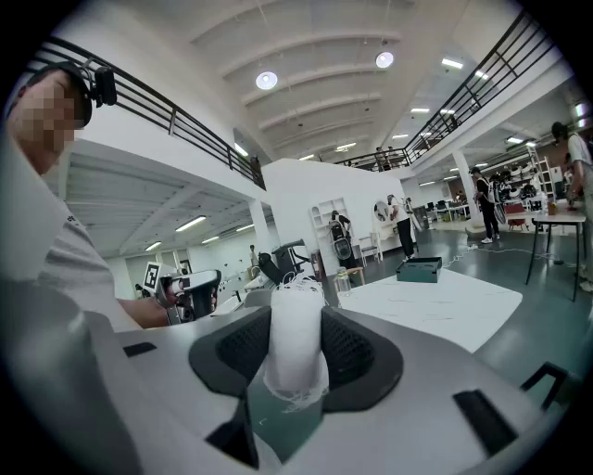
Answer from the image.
The estimated depth of the white roll @ (295, 353) from the camera is 0.10 metres.
Along the optical axis, the spot at pixel (402, 128) is offset behind the spot at pixel (376, 297) by 4.62 metres.
Comparing the spot at pixel (318, 256) with the spot at pixel (357, 301), the object at greater depth is the spot at pixel (318, 256).
The real-world distance between the white roll @ (295, 353) and the spot at pixel (376, 297) is approximately 0.74 metres.
The estimated distance from the spot at pixel (311, 173) to the spot at pixel (357, 301) is 3.76 metres.
The distance from the camera to the spot at pixel (326, 215) is 3.62 metres.
Along the camera's viewing axis, the spot at pixel (311, 173) is 3.74 metres out.
